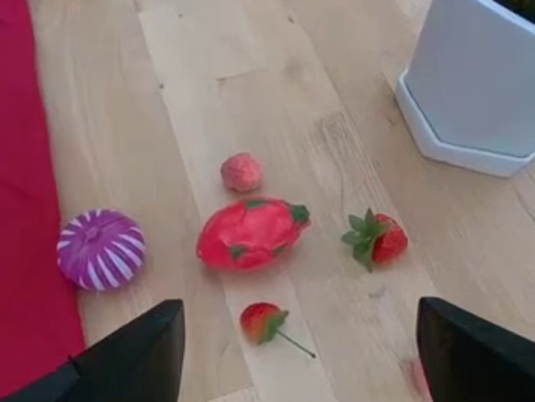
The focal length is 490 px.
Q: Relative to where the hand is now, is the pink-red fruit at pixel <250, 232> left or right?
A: left
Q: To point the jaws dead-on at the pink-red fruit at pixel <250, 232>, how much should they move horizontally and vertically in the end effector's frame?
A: left: 1.2 centimetres, then down: 5.2 centimetres
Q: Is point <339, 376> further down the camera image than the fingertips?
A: yes
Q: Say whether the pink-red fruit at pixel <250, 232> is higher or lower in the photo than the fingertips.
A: higher
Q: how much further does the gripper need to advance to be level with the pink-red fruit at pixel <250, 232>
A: 19.6 centimetres
